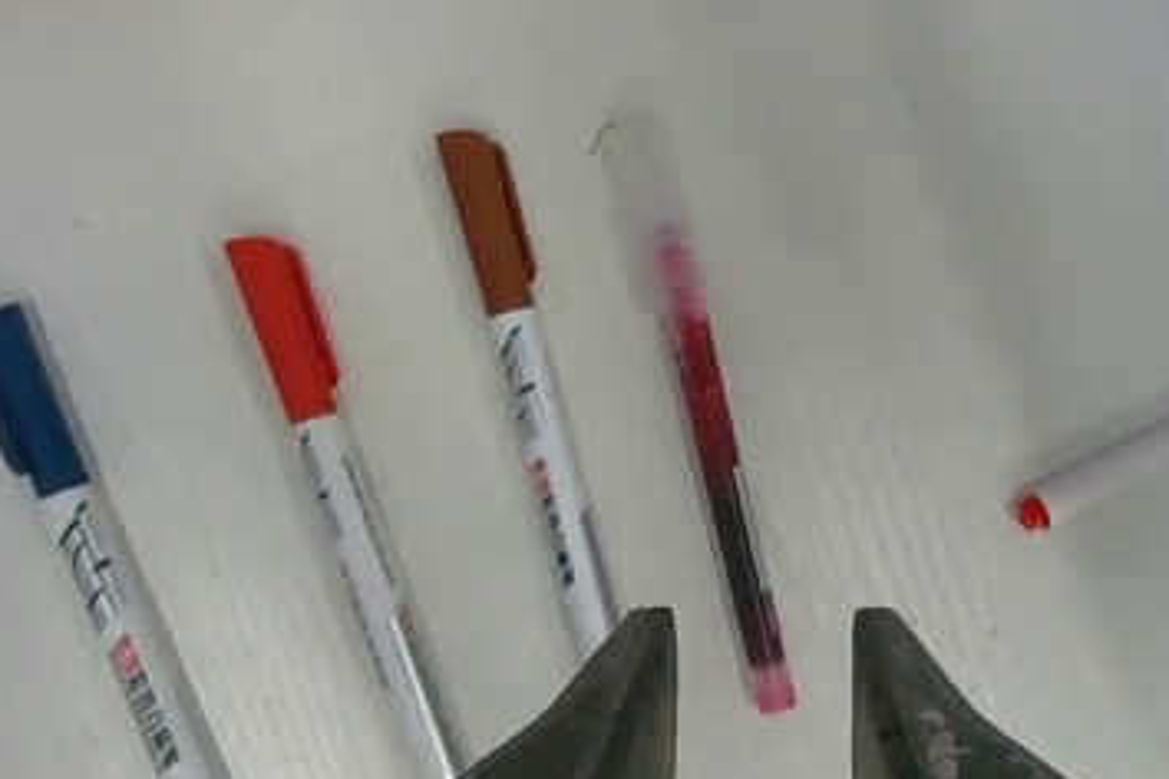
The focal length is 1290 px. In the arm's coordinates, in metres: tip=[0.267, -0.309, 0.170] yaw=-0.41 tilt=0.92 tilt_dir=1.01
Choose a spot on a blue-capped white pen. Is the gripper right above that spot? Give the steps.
Blue-capped white pen: pixel (1, 354)
Spot straight below the gripper: (636, 573)
Gap right in the picture ~ -0.133 m
Gap up in the picture ~ 0.048 m
Picture right, in the arm's axes = (cos(yaw), sin(yaw)) = (cos(-0.41), sin(-0.41)) = (0.917, -0.399)
Picture up, in the arm's axes = (-sin(yaw), cos(yaw)) = (0.399, 0.917)
Move = gap right * picture right + gap up * picture up = -0.133 * (0.917, -0.399) + 0.048 * (0.399, 0.917) = (-0.103, 0.097) m
Target = tip + move = (0.267, -0.309) + (-0.103, 0.097) = (0.164, -0.212) m
Distance to move = sqrt((-0.103)**2 + 0.097**2) = 0.141 m
Lined up (within 0.02 m)? 0.141 >= 0.02, so no
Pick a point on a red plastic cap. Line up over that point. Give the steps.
Red plastic cap: pixel (272, 275)
Spot straight below the gripper: (636, 573)
Gap right in the picture ~ -0.079 m
Gap up in the picture ~ 0.066 m
Picture right, in the arm's axes = (cos(yaw), sin(yaw)) = (cos(-0.41), sin(-0.41)) = (0.917, -0.399)
Picture up, in the arm's axes = (-sin(yaw), cos(yaw)) = (0.399, 0.917)
Move = gap right * picture right + gap up * picture up = -0.079 * (0.917, -0.399) + 0.066 * (0.399, 0.917) = (-0.046, 0.092) m
Target = tip + move = (0.267, -0.309) + (-0.046, 0.092) = (0.221, -0.217) m
Distance to move = sqrt((-0.046)**2 + 0.092**2) = 0.103 m
Lined up before moving (within 0.02 m)? 0.103 >= 0.02, so no
